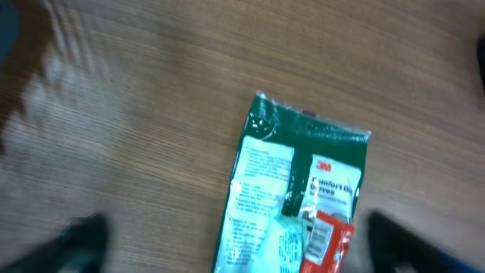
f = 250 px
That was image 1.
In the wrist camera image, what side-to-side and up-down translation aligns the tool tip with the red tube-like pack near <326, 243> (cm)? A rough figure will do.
Right by 7cm, then down by 9cm.

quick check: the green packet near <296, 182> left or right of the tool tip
Right.

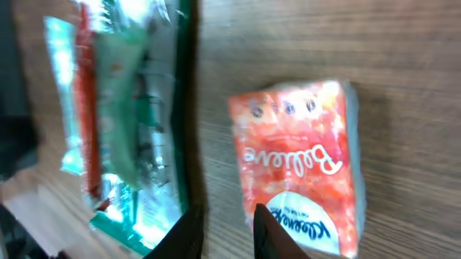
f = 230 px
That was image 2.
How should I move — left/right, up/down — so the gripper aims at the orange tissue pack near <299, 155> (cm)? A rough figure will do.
Right by 3cm, then up by 2cm.

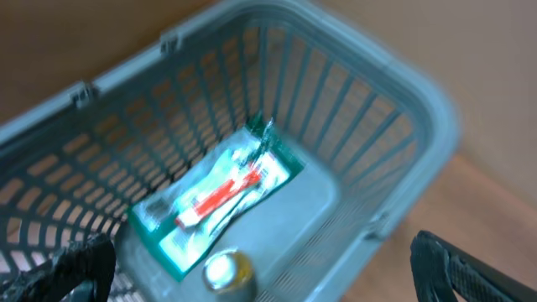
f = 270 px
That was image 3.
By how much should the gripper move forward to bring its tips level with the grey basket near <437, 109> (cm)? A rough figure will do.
~18cm.

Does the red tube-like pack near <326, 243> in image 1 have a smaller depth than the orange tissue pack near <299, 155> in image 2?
No.

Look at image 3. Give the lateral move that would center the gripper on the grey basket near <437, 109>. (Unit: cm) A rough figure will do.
Right by 16cm.

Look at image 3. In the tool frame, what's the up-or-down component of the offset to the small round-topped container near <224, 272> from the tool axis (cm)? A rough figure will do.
Down by 16cm.

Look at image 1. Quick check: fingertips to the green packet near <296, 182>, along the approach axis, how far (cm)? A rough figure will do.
~12cm.

